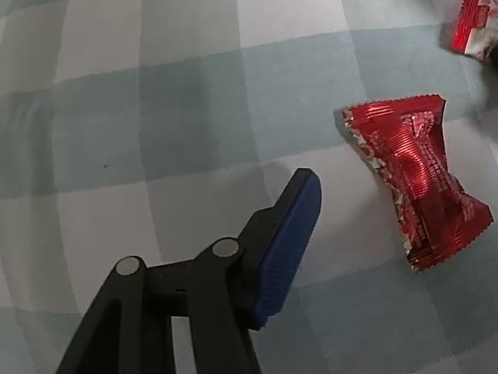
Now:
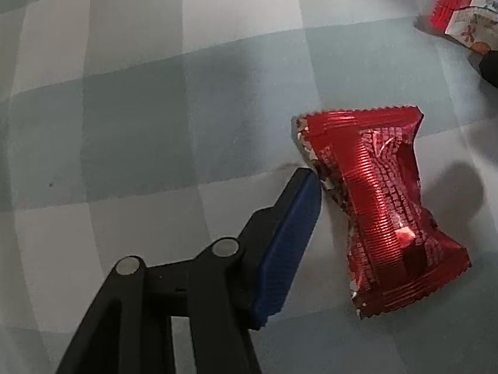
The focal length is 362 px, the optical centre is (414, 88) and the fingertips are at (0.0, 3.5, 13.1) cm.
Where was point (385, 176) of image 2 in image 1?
[425, 152]
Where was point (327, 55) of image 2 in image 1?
[369, 54]
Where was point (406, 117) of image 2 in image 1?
[432, 103]
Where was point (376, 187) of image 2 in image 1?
[419, 161]
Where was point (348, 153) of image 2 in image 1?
[392, 135]
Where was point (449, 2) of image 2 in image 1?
[468, 14]
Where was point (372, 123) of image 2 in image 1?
[406, 109]
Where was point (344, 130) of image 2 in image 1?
[386, 117]
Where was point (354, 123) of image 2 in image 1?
[391, 111]
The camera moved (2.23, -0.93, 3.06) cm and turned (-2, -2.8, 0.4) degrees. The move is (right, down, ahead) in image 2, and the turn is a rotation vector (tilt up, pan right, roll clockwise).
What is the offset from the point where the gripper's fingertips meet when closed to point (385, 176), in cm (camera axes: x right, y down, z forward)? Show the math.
Match in image 1: (425, 152)
Lens distortion: small
Without the rotation = (425, 152) rotated by (2, 2.8, -0.4) degrees = (443, 139)
Shift in x = 443 − 385 = 58 px
Pixels from centre = 443 − 414 = 29 px
Depth = (focal length × move right − pixels from centre × move ahead) ÷ shift = (362 × 2.23 − 29 × 3.06) ÷ 58 = (807.26 − 88.74) ÷ 58 = 718.52 ÷ 58 = 12.4 cm
Right of the camera = (x − centre x) × depth ÷ focal length = (385 − 414) × 12.4 ÷ 362 = -1.0 cm
Down from the camera = (y − centre y) × depth ÷ focal length = (176 − 88) × 12.4 ÷ 362 = 3.0 cm
From the fingertips = (right, down, depth) − fingertips = (-1.0, 3.0, 12.4) − (0.0, 3.5, 13.1) = (-1.0, -0.5, -0.7) cm
Would closing now pinch that exact spot? yes
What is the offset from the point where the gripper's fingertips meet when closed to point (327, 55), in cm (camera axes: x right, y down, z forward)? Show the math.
Match in image 1: (369, 54)
Lens distortion: small
Without the rotation = (369, 54) rotated by (2, 2.8, -0.4) degrees = (386, 42)
Shift in x = 386 − 327 = 59 px
Pixels from centre = 386 − 414 = -28 px
Depth = (focal length × move right − pixels from centre × move ahead) ÷ shift = (362 × 2.23 − (-28) × 3.06) ÷ 59 = (807.26 − (-85.68)) ÷ 59 = 892.94 ÷ 59 = 15.1 cm
Right of the camera = (x − centre x) × depth ÷ focal length = (327 − 414) × 15.1 ÷ 362 = -3.6 cm
Down from the camera = (y − centre y) × depth ÷ focal length = (55 − 88) × 15.1 ÷ 362 = -1.4 cm
From the fingertips = (right, down, depth) − fingertips = (-3.6, -1.4, 15.1) − (0.0, 3.5, 13.1) = (-3.6, -4.9, 2.0) cm
Would closing now pinch that exact spot? no
